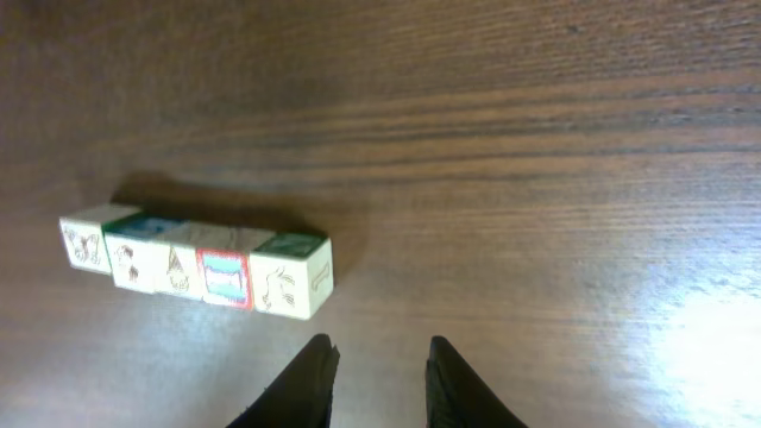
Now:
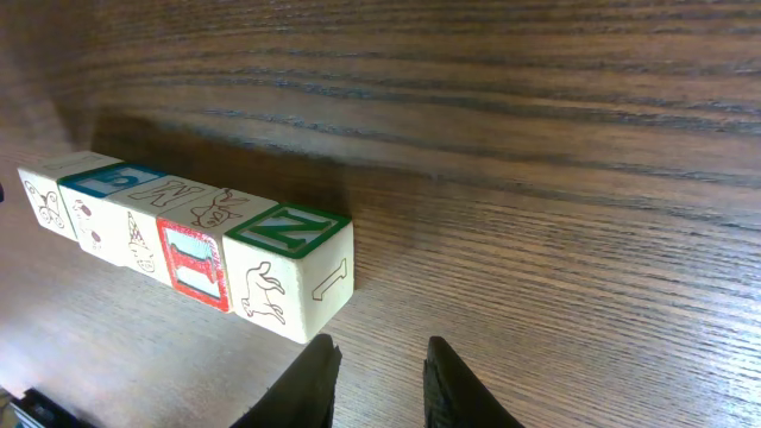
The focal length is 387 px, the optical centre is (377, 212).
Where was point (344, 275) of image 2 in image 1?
[328, 273]
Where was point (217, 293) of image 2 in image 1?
[243, 295]
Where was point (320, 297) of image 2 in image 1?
[316, 289]
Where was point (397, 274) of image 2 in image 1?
[362, 266]
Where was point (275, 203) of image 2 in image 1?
[274, 232]
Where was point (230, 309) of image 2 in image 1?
[253, 306]
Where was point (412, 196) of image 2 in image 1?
[362, 213]
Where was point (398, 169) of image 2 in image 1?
[352, 198]
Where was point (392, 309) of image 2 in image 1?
[363, 292]
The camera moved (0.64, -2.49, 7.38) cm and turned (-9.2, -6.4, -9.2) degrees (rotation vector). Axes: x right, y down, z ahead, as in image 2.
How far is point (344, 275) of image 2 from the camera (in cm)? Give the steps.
In image 1: (328, 273)
Lens distortion: small
Without the rotation = (328, 273) rotated by (9.2, 6.4, 9.2) degrees = (368, 205)
Disparity in y = 205 - 275 = -70 px
Pixels from centre = 205 - 212 = -7 px
Depth = (focal length * move down - pixels from centre * move ahead) / disparity = (387 * (-2.49) - (-7) * 7.38) / (-70) = (-963.63 - (-51.66)) / (-70) = -911.97 / (-70) = 13.0 cm
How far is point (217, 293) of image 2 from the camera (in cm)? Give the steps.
In image 1: (243, 295)
Lens distortion: small
Without the rotation = (243, 295) rotated by (9.2, 6.4, 9.2) degrees = (285, 212)
Disparity in y = 212 - 293 = -81 px
Pixels from centre = 212 - 212 = 0 px
Depth = (focal length * move down - pixels from centre * move ahead) / disparity = (387 * (-2.49) - 0 * 7.38) / (-81) = (-963.63 - 0) / (-81) = -963.63 / (-81) = 11.9 cm
